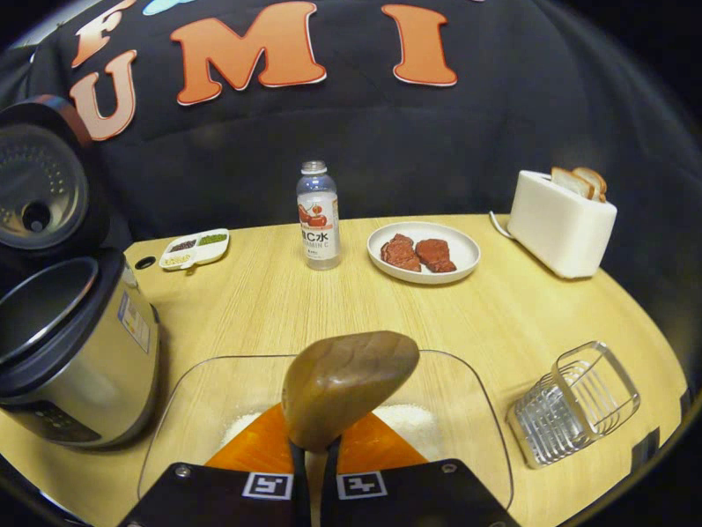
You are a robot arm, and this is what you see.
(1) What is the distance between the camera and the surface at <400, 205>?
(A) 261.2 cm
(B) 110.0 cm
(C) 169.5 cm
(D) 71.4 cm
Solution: D
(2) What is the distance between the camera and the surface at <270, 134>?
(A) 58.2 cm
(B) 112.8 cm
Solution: A
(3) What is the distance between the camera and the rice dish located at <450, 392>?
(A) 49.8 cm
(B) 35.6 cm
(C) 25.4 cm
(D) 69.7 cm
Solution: C
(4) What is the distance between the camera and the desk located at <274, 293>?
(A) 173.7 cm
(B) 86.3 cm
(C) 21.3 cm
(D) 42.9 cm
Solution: D
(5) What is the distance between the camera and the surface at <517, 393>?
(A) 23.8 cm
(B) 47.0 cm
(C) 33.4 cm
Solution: A
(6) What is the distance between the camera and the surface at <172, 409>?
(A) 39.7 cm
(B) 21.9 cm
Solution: B
